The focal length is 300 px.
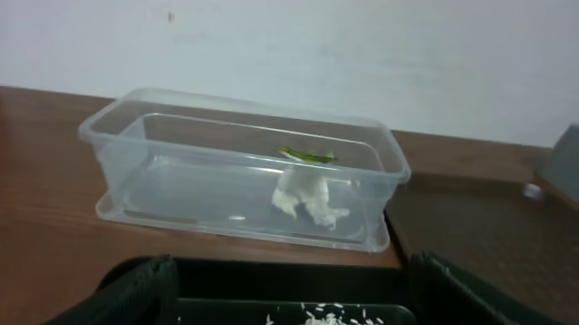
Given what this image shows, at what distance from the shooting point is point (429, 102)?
0.591 meters

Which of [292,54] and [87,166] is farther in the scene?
[292,54]

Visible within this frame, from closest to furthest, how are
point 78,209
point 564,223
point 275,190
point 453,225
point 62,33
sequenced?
1. point 275,190
2. point 78,209
3. point 453,225
4. point 564,223
5. point 62,33

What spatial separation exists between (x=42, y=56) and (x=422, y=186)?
2.292 ft

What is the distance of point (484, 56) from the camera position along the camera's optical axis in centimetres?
54.6

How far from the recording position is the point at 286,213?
12.70 inches

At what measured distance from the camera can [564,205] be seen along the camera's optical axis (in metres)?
0.450

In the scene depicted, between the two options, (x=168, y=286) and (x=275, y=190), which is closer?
(x=168, y=286)

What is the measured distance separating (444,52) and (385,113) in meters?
0.152

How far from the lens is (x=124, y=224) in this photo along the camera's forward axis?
31.5 cm

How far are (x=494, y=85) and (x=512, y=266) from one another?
397 mm

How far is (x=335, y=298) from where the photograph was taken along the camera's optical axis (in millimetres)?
263

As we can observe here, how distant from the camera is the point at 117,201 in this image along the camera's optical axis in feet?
1.039

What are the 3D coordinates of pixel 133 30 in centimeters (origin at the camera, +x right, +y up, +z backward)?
(-27.4, 23.2, -51.5)

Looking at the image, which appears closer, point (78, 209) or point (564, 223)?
point (78, 209)

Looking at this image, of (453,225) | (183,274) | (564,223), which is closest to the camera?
(183,274)

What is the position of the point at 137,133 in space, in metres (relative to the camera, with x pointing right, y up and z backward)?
(-0.186, 0.035, -0.361)

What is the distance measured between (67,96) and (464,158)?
0.764 metres

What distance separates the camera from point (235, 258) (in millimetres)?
296

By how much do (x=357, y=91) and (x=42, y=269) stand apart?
1.735 feet

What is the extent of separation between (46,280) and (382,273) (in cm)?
29.0

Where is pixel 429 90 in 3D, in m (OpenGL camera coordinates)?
(0.276, 0.142, -0.579)

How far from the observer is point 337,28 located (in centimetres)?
51.8
